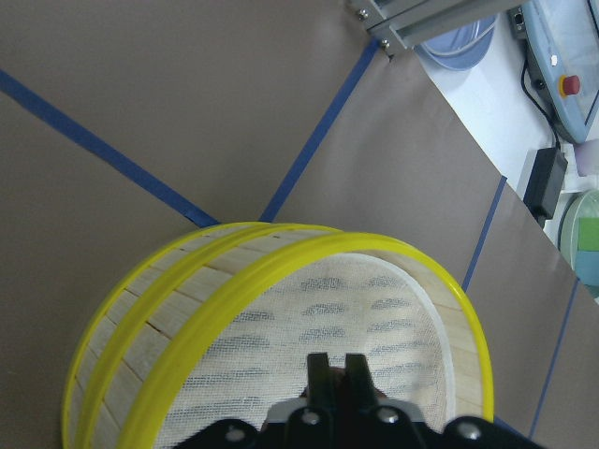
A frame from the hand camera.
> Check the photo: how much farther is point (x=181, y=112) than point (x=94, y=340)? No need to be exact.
Point (x=181, y=112) is more remote from the camera than point (x=94, y=340) by 2 in.
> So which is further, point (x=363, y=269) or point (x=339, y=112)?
Of point (x=363, y=269) and point (x=339, y=112), the camera is farther from point (x=339, y=112).
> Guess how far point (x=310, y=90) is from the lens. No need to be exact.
The distance from the camera to point (x=310, y=90) is 13 in.
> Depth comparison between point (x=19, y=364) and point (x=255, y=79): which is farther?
Comparing point (x=19, y=364) with point (x=255, y=79), the object at greater depth is point (x=255, y=79).
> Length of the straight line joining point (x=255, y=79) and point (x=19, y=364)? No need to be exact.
The real-world distance between point (x=255, y=79) and point (x=19, y=364) is approximately 9 in.
